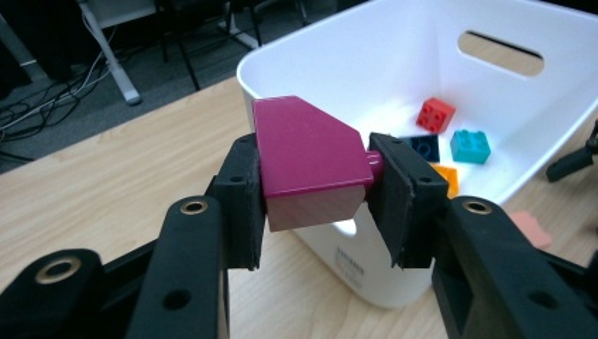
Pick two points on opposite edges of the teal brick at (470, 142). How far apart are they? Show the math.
Actual size ≈ 3.4 cm
Edge pixels: (469, 161), (471, 131)
Size in the image = √((471 − 469)² + (161 − 131)²) = 30 px
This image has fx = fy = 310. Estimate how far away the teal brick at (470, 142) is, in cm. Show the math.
Depth = focal length × actual size / size in the image = 310 × 3.4 / 30 = 35.1 cm
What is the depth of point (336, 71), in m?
0.29
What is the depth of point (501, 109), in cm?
31.9
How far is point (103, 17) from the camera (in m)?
1.60
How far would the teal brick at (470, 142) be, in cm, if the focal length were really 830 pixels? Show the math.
Depth = focal length × actual size / size in the image = 830 × 3.4 / 30 = 94.1 cm
